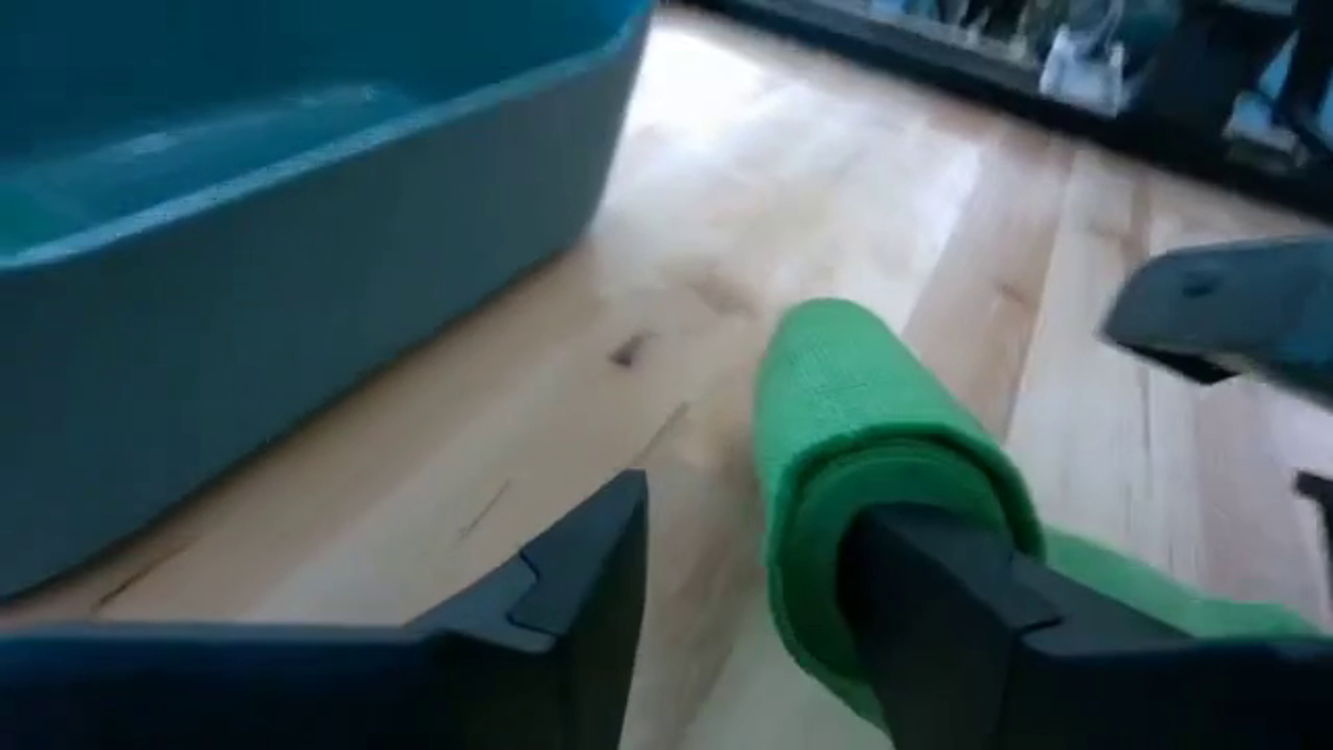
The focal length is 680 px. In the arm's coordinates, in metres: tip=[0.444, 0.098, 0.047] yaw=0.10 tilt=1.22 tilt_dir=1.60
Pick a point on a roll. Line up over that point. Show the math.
Roll: pixel (875, 451)
Spot straight below the gripper: (674, 660)
Gap right in the picture ≈ 0.014 m
Gap up in the picture ≈ -0.007 m (measured in the arm's xy plane; from this camera angle, the point appears above the landing spot)
Picture right, in the arm's axes = (cos(yaw), sin(yaw)) = (cos(0.10), sin(0.10)) = (0.995, 0.100)
Picture up, in the arm's axes = (-sin(yaw), cos(yaw)) = (-0.100, 0.995)
Move = gap right × picture right + gap up × picture up = 0.014 × (0.995, 0.100) + (-0.007) × (-0.100, 0.995) = (0.015, -0.006) m
Goal = tip + move = (0.444, 0.098) + (0.015, -0.006) = (0.459, 0.092) m
Length of the move = √(0.015² + (-0.006)²) = 0.016 m
Lined up to begin with (within 0.02 m)? 0.016 < 0.02, so yes
